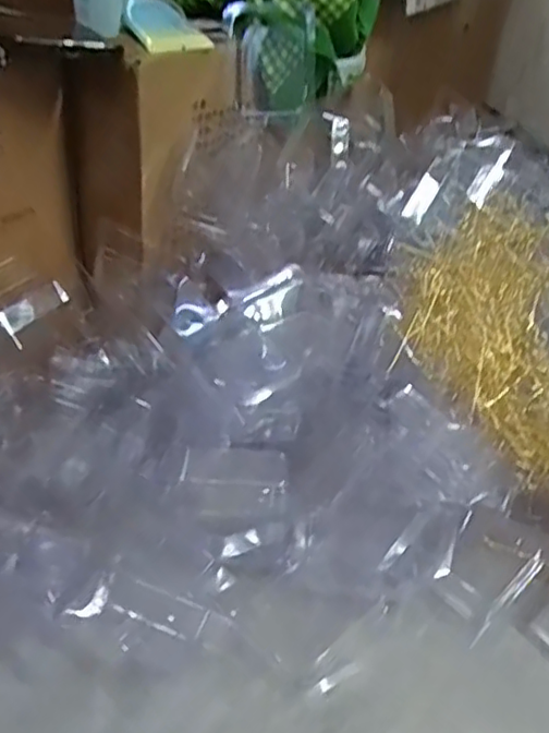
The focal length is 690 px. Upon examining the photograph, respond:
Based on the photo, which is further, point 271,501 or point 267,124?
point 267,124

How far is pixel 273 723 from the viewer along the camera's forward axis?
1.296ft

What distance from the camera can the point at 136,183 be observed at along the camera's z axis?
0.559m

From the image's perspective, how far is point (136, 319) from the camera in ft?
1.918

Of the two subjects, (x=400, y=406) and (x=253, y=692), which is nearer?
(x=253, y=692)

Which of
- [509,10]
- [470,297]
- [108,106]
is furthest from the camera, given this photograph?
[509,10]

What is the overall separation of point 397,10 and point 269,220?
306 mm

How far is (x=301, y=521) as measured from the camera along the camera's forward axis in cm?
46.4

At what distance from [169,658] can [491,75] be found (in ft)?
2.863

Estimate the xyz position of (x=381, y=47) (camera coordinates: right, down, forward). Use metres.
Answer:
(0.112, -0.331, 0.723)

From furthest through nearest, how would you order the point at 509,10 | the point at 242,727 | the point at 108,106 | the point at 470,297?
the point at 509,10 → the point at 108,106 → the point at 470,297 → the point at 242,727

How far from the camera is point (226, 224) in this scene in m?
0.584

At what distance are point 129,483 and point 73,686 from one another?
13.3cm

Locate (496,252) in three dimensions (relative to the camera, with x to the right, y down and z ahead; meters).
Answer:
(0.146, -0.075, 0.454)

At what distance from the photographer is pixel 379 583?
0.463 metres

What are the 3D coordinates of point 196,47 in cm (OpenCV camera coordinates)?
(-6.2, -25.5, 55.6)

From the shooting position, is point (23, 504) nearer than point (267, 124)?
Yes

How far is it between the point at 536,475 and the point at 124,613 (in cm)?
28.9

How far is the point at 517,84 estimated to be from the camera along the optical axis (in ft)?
3.121

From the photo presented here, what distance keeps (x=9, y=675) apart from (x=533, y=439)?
36.7cm

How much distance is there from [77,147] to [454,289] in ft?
1.091

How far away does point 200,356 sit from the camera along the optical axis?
1.609 feet

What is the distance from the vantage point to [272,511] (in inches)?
18.22
